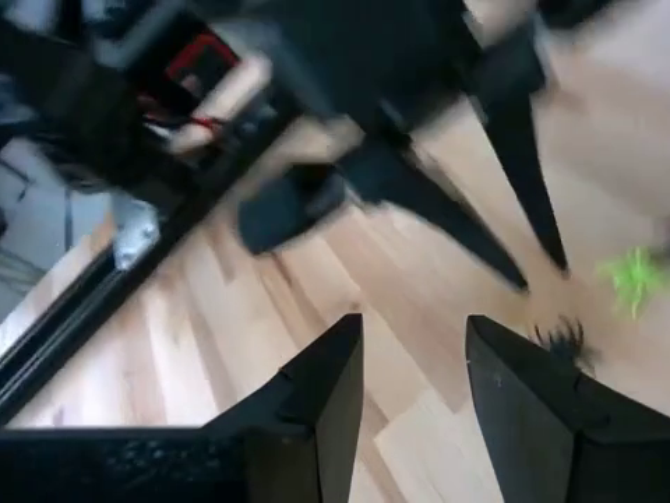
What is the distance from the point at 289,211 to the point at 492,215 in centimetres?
13.0

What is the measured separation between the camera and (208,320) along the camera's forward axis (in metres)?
0.364

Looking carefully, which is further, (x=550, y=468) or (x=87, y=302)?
(x=87, y=302)

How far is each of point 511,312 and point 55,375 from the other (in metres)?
0.448

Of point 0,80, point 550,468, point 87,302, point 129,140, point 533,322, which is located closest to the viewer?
point 550,468

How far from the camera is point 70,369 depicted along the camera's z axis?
0.456 m

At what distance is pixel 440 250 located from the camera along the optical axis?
0.871 ft

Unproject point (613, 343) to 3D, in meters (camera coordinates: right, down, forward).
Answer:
(0.123, 0.040, 0.189)

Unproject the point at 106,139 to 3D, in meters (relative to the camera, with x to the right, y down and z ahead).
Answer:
(-0.176, -0.087, 0.366)

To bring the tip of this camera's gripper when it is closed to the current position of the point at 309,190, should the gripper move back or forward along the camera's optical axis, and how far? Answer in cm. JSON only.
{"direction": "forward", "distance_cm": 7.9}

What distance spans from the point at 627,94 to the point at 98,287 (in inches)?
18.39

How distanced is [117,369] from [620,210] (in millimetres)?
402

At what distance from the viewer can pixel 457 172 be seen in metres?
0.285

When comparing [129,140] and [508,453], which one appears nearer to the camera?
[508,453]

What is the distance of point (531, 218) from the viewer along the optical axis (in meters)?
0.169

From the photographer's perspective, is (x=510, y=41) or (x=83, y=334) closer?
(x=510, y=41)

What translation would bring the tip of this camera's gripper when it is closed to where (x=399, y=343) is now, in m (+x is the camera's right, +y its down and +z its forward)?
(0.017, 0.032, 0.146)

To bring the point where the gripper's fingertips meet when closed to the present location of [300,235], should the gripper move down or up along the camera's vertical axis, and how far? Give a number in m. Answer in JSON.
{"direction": "up", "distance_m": 0.027}

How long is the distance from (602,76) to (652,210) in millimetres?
98

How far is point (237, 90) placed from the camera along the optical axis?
490 mm

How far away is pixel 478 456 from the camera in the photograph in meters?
0.202

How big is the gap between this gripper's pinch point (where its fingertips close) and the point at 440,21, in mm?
103

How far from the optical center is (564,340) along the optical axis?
201mm

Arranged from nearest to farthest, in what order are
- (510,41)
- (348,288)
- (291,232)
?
(510,41), (291,232), (348,288)

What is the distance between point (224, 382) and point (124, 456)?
30.3cm

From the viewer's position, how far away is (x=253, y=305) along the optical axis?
34.2 cm

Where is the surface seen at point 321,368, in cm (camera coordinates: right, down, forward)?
(-0.2, 1.9, 7.6)
